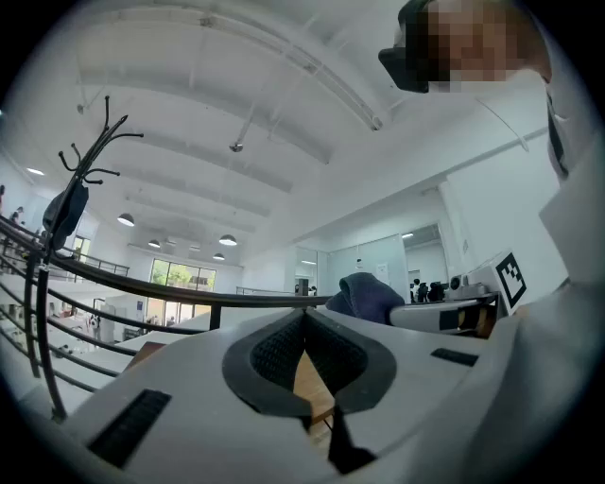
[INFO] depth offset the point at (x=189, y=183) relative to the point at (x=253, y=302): 3.1 m
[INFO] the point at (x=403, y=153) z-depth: 2.0 m
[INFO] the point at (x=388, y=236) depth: 4.7 m
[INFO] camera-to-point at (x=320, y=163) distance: 3.8 m
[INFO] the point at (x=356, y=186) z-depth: 2.8 m
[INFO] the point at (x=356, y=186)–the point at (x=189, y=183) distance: 5.4 m
